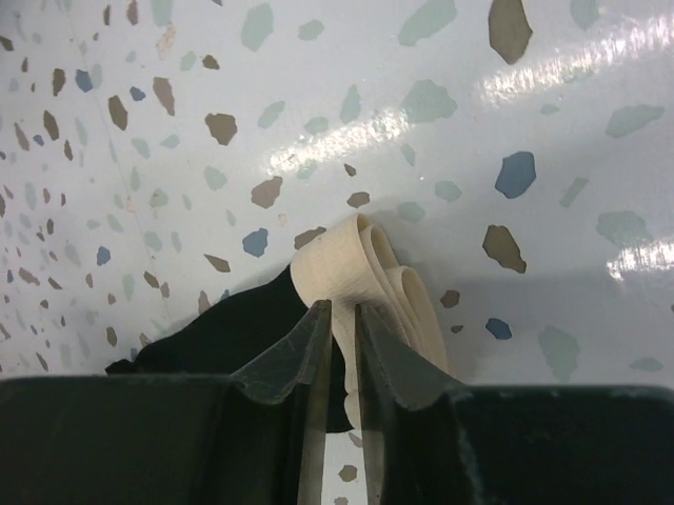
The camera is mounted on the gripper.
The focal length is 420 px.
What's the camera's distance to pixel x=508, y=152? Measure in inches. Number only. 5.4
For this image, is the camera closer to pixel x=438, y=226 or not, when compared with pixel x=123, y=104? Answer yes or no. yes
Is pixel x=97, y=253 further back in the scene than pixel x=199, y=273? Answer yes or no. yes
From where this photo was taken, how far away is pixel x=226, y=346? Measure in inches. Number only. 8.7
What's the depth of pixel x=381, y=22 in this frame? Measure in inches. Number only. 5.8
Report the point-to-point distance between pixel x=226, y=346 and pixel x=123, y=104. Measure in inches. Number only. 5.6
